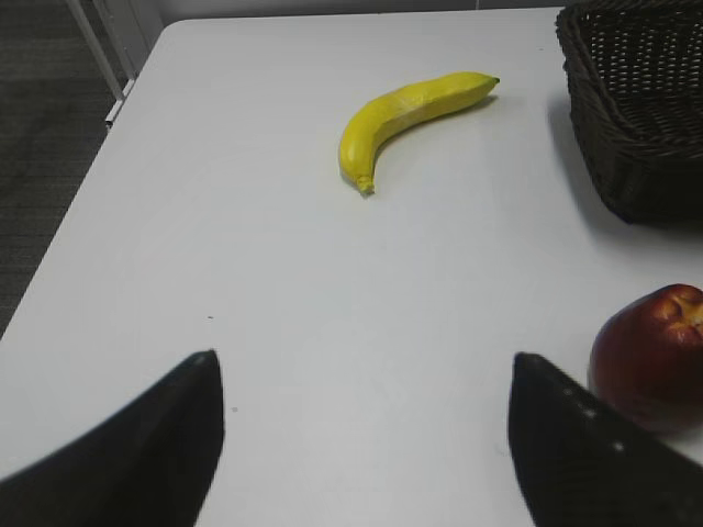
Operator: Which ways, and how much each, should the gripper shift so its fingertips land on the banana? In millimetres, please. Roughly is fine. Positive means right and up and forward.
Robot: [46, 6, 401]
